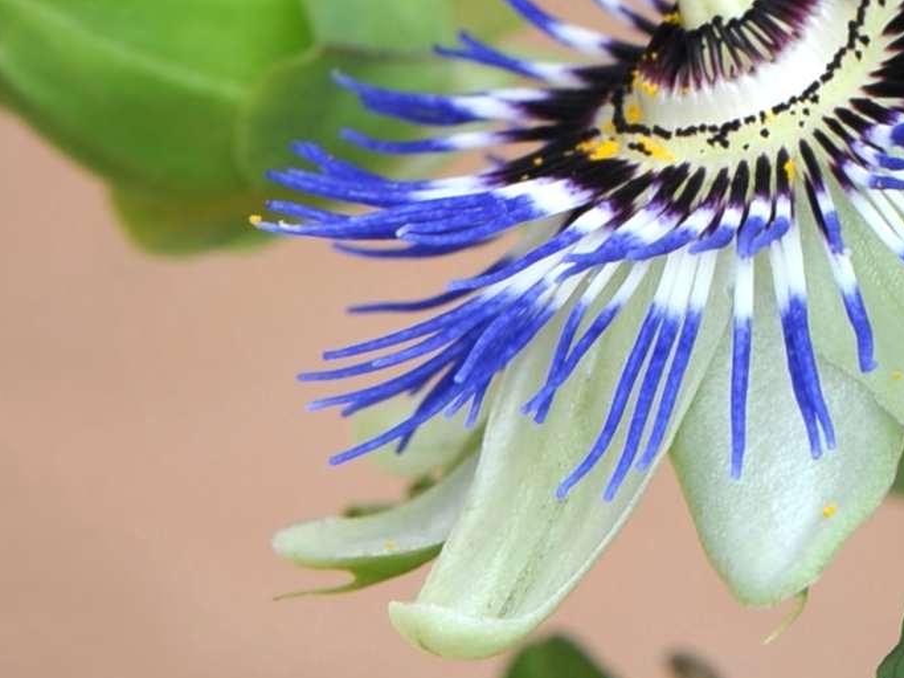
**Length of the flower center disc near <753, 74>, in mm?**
Somewhere around 21 mm.

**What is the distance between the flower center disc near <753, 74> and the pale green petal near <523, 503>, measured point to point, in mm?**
Straight line: 31 mm.

